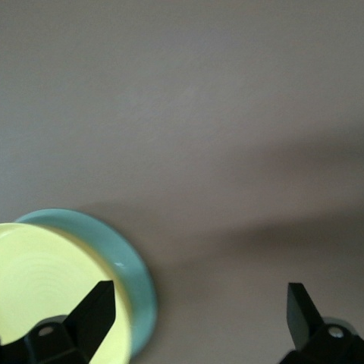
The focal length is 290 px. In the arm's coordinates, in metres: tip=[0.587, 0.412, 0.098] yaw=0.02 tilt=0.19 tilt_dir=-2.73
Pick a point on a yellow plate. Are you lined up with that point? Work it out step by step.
Yellow plate: at (32, 281)
Where the gripper would land: (229, 231)
Error right in the image ≈ -0.177 m
Error up in the image ≈ -0.047 m
Image right, in the arm's axes = (cos(yaw), sin(yaw)) = (cos(0.02), sin(0.02)) = (1.000, 0.020)
Image up, in the arm's axes = (-sin(yaw), cos(yaw)) = (-0.020, 1.000)
Move = error right × image right + error up × image up = -0.177 × (1.000, 0.020) + (-0.047) × (-0.020, 1.000) = (-0.176, -0.051) m
Goal = tip + move = (0.587, 0.412) + (-0.176, -0.051) = (0.411, 0.361) m
Distance to move = √((-0.176)² + (-0.051)²) = 0.183 m
Lined up (within 0.02 m)? 0.183 ≥ 0.02, so no
